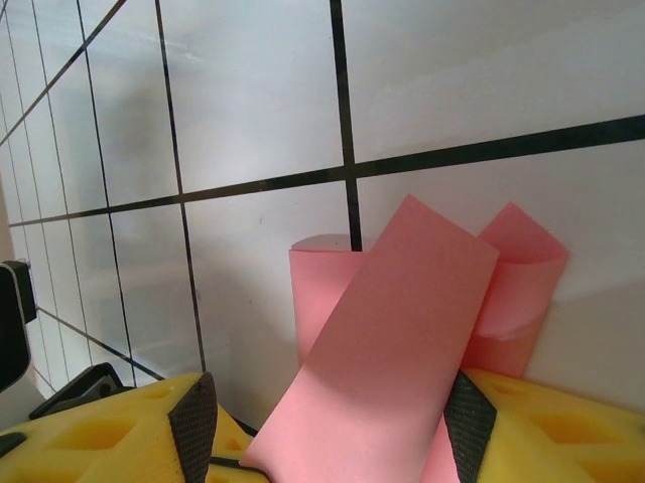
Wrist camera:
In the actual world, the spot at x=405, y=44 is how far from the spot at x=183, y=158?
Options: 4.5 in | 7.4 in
4.5 in
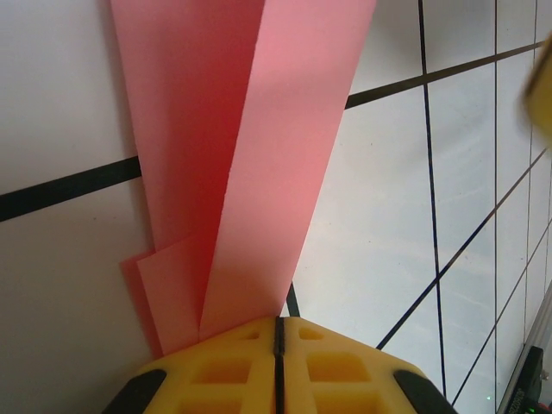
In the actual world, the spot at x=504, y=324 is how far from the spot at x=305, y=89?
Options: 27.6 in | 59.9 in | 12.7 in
12.7 in
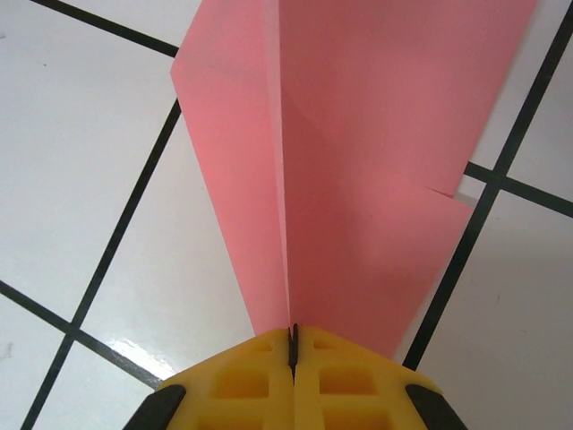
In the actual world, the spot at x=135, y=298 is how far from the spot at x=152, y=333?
0.5 in
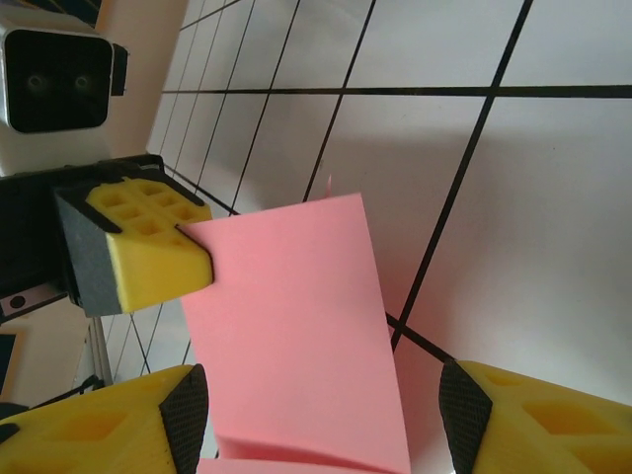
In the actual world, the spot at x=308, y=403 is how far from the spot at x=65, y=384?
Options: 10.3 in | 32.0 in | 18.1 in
32.0 in
